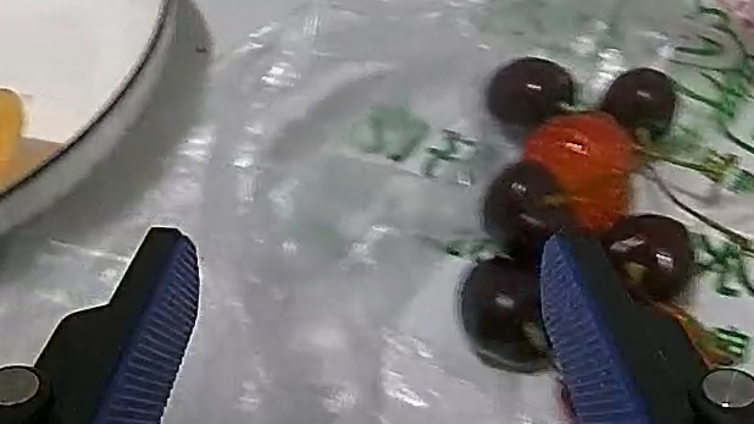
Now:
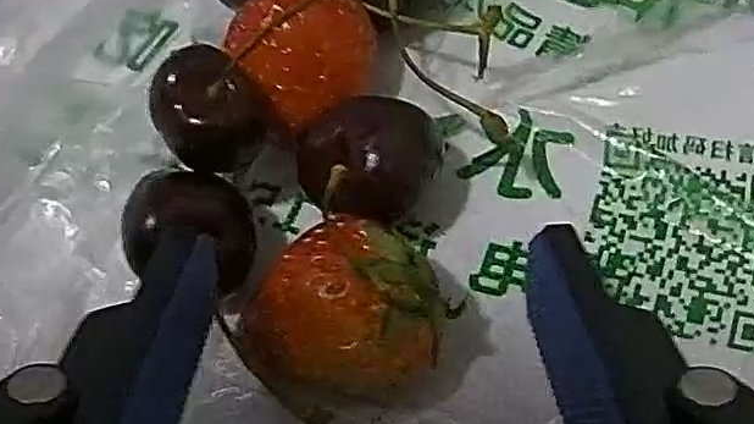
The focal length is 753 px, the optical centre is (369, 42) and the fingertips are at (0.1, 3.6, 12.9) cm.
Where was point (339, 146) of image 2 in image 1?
[643, 251]
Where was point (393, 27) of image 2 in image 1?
[644, 159]
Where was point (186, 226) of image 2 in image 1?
[527, 304]
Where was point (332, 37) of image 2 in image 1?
[616, 164]
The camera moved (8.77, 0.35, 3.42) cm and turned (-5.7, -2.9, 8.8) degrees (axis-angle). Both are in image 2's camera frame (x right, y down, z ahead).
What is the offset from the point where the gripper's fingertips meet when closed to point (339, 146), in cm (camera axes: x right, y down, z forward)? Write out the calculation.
Same point in image 1: (643, 251)
Lens distortion: significant, but it mostly cancels in the depth
Without the rotation = (643, 251) rotated by (5.7, 2.9, -8.8) degrees = (704, 129)
Shift in x = 704 - 339 = 365 px
Pixels from centre = 704 - 369 = 335 px
Depth = (focal length × move right - pixels from centre × move ahead) / shift = (753 × 8.77 - 335 × 3.42) / 365 = (6603.81 - 1145.7) / 365 = 5458.11 / 365 = 15.0 cm
Right of the camera = (x - centre x) × depth / focal length = (339 - 369) × 15.0 / 753 = -0.6 cm
Down from the camera = (y - centre y) × depth / focal length = (146 - 42) × 15.0 / 753 = 2.1 cm
Offset = (right, down, depth) - fingertips = (-0.6, 2.1, 15.0) - (0.1, 3.6, 12.9) = (-0.7, -1.5, 2.1) cm
Between the fingers? no
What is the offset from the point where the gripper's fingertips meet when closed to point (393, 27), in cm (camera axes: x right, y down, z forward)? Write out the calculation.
Same point in image 1: (644, 159)
Lens distortion: significant, but it mostly cancels in the depth
Without the rotation = (644, 159) rotated by (5.7, 2.9, -8.8) degrees = (695, 38)
Shift in x = 695 - 393 = 302 px
Pixels from centre = 695 - 369 = 326 px
Depth = (focal length × move right - pixels from centre × move ahead) / shift = (753 × 8.77 - 326 × 3.42) / 302 = (6603.81 - 1114.92) / 302 = 5488.89 / 302 = 18.2 cm
Right of the camera = (x - centre x) × depth / focal length = (393 - 369) × 18.2 / 753 = 0.6 cm
Down from the camera = (y - centre y) × depth / focal length = (27 - 42) × 18.2 / 753 = -0.4 cm
Offset = (right, down, depth) - fingertips = (0.6, -0.4, 18.2) - (0.1, 3.6, 12.9) = (0.5, -4.0, 5.3) cm
Between the fingers? no
